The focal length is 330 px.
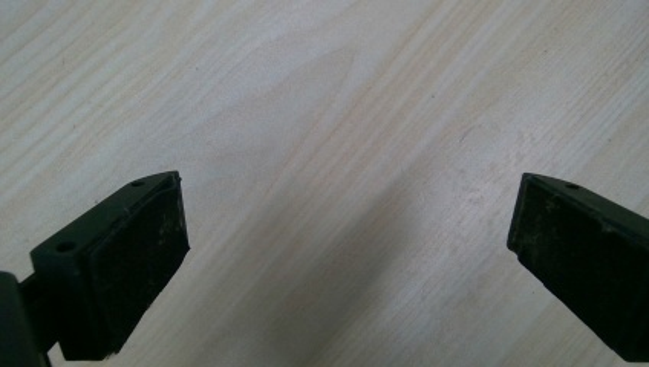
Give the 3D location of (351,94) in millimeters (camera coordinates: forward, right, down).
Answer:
(139, 11, -37)

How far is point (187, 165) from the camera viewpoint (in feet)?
0.438

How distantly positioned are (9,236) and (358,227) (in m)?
0.137

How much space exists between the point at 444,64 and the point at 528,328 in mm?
116

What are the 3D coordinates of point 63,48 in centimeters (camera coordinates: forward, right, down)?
(13.4, -10.6, -5.5)

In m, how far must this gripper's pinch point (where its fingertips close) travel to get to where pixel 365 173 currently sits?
0.027

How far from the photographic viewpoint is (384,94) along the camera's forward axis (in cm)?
13.9

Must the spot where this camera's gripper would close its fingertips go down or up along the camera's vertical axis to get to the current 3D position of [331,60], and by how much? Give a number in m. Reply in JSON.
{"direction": "up", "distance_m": 0.054}

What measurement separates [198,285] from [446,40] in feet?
0.475

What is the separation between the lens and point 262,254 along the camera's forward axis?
13.3 cm

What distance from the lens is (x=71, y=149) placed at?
132mm

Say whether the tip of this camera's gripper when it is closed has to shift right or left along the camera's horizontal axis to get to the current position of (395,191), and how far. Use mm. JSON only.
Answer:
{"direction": "right", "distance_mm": 19}

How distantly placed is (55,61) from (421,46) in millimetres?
151

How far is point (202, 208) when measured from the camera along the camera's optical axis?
0.436 ft

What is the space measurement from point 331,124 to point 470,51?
0.226 feet

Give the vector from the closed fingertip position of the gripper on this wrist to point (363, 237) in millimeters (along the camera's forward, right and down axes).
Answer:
(24, 6, 20)

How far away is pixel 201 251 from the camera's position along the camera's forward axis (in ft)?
0.432

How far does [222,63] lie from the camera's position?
13.7 centimetres

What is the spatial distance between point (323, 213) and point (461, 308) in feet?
0.225

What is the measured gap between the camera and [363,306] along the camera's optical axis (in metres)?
0.134

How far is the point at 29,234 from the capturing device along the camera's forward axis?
0.423 ft

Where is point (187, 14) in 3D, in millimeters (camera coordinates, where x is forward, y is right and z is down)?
(137, -57, -71)
